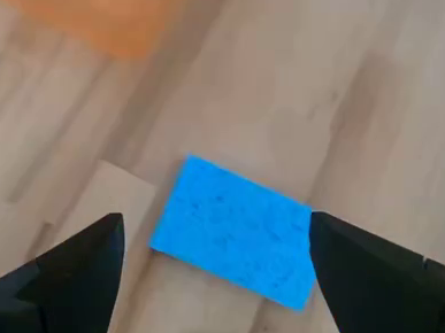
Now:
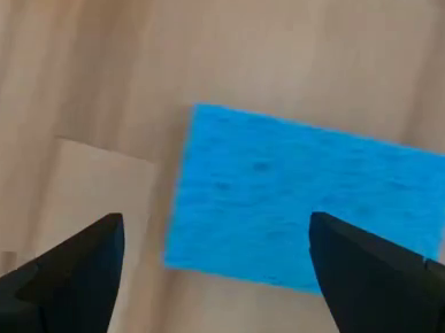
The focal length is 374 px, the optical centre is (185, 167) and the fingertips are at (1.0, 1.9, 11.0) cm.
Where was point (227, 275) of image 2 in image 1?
[189, 262]
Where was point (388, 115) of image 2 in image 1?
[300, 185]
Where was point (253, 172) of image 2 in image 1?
[216, 202]
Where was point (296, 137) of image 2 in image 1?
[245, 186]
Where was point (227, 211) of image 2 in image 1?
[196, 222]
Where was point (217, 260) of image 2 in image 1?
[185, 250]
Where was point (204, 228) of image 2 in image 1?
[181, 229]
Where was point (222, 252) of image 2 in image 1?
[188, 245]
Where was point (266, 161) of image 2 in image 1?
[225, 196]
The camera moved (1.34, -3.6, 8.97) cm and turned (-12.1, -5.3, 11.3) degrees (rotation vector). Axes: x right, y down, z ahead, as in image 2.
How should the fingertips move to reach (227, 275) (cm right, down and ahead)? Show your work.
Same point in image 1: (189, 262)
Lens distortion: small
Corrected for the turn = (189, 262) rotated by (12.1, 5.3, -11.3) degrees = (234, 176)
Shift in y = 176 - 275 = -99 px
Pixels from centre = 176 - 167 = 9 px
Depth = (focal length * move down - pixels from centre * move ahead) / shift = (374 * (-3.6) - 9 * 8.97) / (-99) = (-1346.4 - 80.73) / (-99) = -1427.13 / (-99) = 14.4 cm
Right of the camera = (x - centre x) * depth / focal length = (227 - 185) * 14.4 / 374 = 1.6 cm
Down from the camera = (y - centre y) * depth / focal length = (275 - 167) * 14.4 / 374 = 4.2 cm
Offset = (right, down, depth) - fingertips = (1.6, 4.2, 14.4) - (1.0, 1.9, 11.0) = (0.6, 2.3, 3.4) cm
If I closed now, would that point be between the fingertips? no
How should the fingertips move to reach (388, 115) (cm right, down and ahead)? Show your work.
Same point in image 1: (300, 185)
Lens distortion: small
Corrected for the turn = (300, 185) rotated by (12.1, 5.3, -11.3) degrees = (335, 77)
Shift in x = 335 - 388 = -53 px
Pixels from centre = 335 - 185 = 150 px
Depth = (focal length * move right - pixels from centre * move ahead) / shift = (374 * 1.34 - 150 * 8.97) / (-53) = (501.16 - 1345.5) / (-53) = -844.34 / (-53) = 15.9 cm
Right of the camera = (x - centre x) * depth / focal length = (388 - 185) * 15.9 / 374 = 8.6 cm
Down from the camera = (y - centre y) * depth / focal length = (115 - 167) * 15.9 / 374 = -2.2 cm
Offset = (right, down, depth) - fingertips = (8.6, -2.2, 15.9) - (1.0, 1.9, 11.0) = (7.6, -4.1, 4.9) cm
If I closed now, would that point be between the fingertips? no
